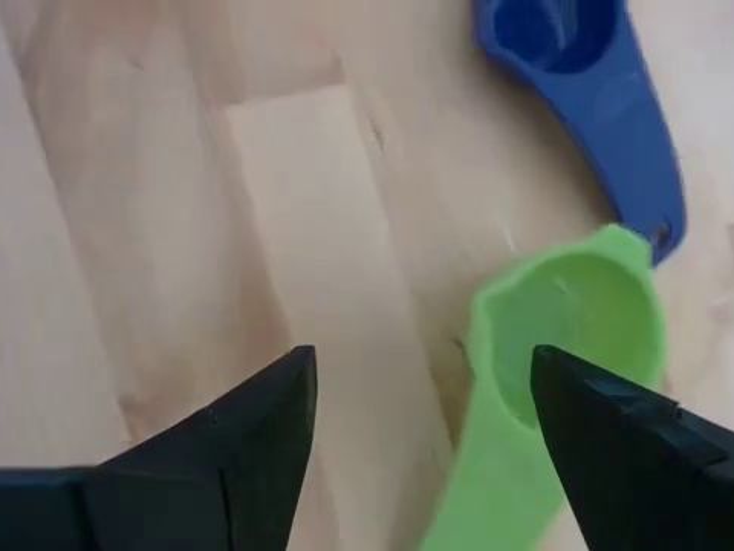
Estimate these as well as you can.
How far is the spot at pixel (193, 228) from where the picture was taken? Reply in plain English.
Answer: Estimated at 153 millimetres.
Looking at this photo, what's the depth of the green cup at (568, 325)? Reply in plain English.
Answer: 167 millimetres, roughly.
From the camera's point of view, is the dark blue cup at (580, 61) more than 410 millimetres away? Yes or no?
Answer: No.
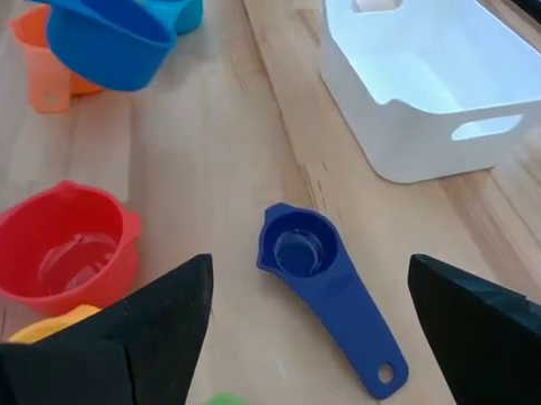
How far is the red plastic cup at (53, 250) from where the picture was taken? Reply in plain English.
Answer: Estimated at 247 millimetres.
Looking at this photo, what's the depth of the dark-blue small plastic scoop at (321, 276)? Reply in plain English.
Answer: 229 millimetres, roughly.
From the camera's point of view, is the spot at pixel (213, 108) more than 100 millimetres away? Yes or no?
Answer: Yes.
